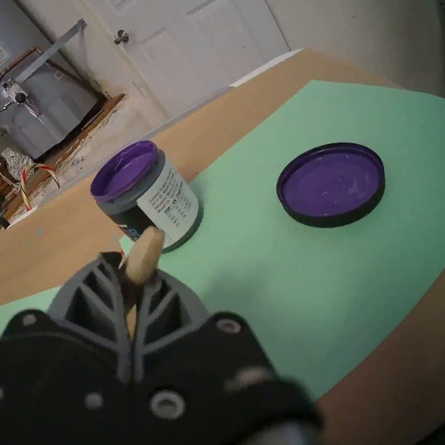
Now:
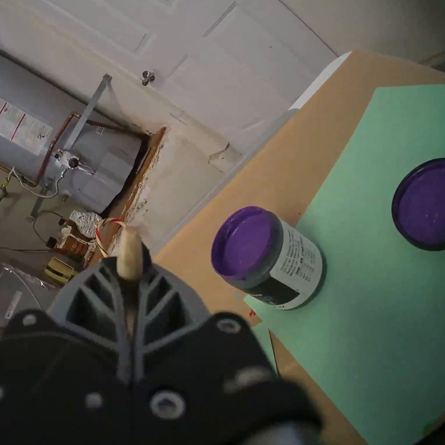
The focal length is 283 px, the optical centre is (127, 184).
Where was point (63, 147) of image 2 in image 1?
[15, 79]
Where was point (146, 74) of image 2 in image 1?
[121, 33]
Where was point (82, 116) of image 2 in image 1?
[44, 54]
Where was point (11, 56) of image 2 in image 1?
out of view
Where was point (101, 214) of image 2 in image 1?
[36, 159]
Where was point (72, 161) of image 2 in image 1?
[19, 96]
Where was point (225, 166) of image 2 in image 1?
hidden
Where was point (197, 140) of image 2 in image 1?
[150, 117]
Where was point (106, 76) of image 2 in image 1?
[81, 21]
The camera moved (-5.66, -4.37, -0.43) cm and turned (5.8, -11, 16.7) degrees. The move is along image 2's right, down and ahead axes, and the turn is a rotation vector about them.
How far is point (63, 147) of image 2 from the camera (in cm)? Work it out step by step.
Same point in image 1: (15, 79)
Lens distortion: small
Without the rotation = (15, 79) rotated by (-5.8, 11, -16.7) degrees = (57, 141)
Shift in x = 57 − 63 = -6 px, too small to triangulate
Depth by eye ≈ 163.0 cm
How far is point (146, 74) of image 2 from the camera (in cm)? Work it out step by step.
Same point in image 1: (121, 33)
Lens distortion: too large to triangulate
Depth by eye ≈ 150.4 cm
